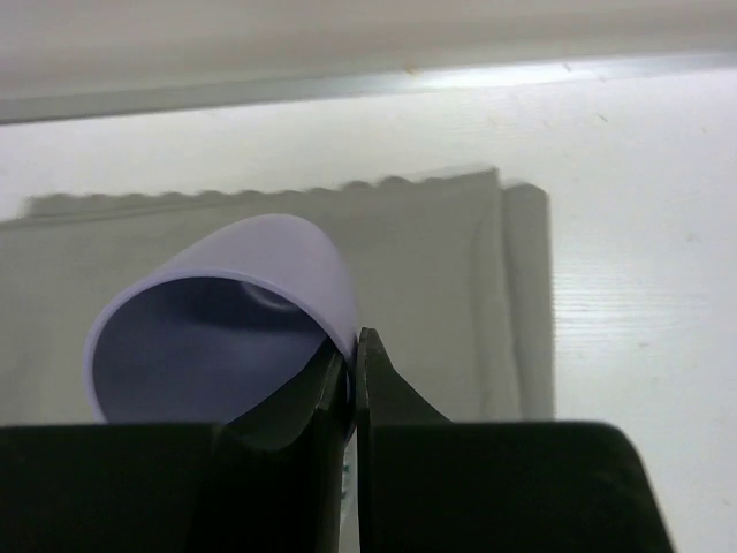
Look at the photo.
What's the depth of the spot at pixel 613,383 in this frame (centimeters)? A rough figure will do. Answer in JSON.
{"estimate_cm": 34}

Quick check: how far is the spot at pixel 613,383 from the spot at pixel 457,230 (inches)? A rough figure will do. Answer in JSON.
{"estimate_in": 6}

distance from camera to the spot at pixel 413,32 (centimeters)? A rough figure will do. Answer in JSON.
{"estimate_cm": 38}

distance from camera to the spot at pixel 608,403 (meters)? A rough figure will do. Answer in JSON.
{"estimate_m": 0.34}

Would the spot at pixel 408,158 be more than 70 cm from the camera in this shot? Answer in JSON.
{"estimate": false}

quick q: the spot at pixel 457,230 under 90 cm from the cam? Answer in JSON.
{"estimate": true}

